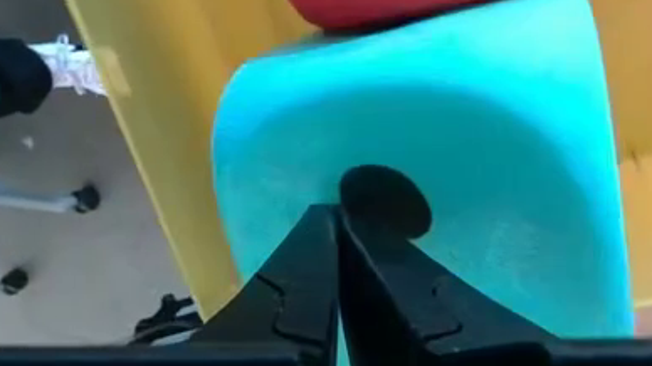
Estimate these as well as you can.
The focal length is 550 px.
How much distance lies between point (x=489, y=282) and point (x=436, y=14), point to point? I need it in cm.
~5 centimeters
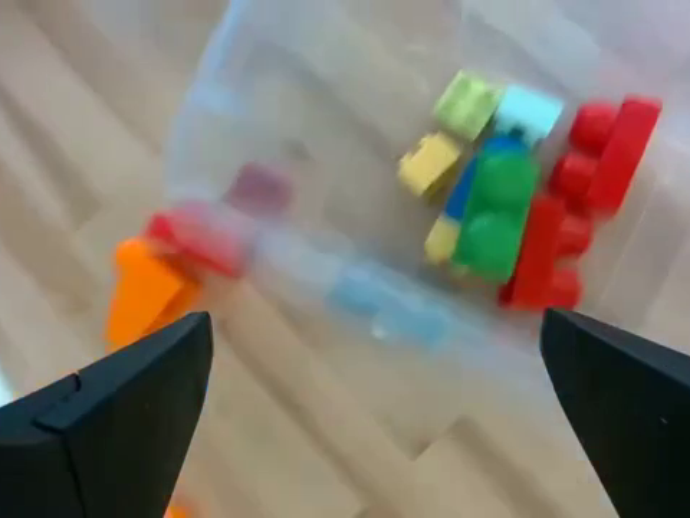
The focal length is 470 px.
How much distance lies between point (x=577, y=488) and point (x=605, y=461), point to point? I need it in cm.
~23 centimeters
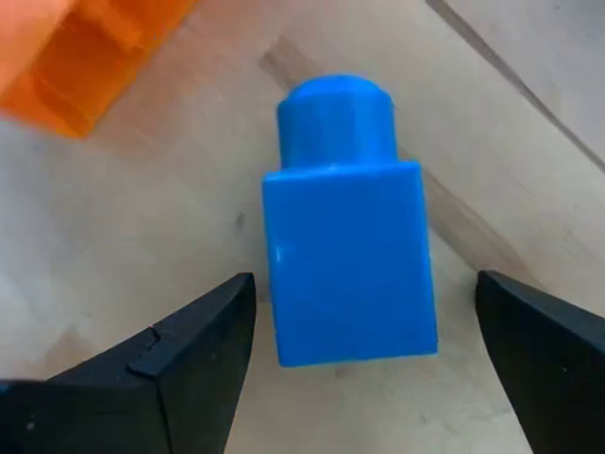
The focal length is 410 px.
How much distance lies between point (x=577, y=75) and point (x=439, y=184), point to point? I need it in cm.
~5 centimeters
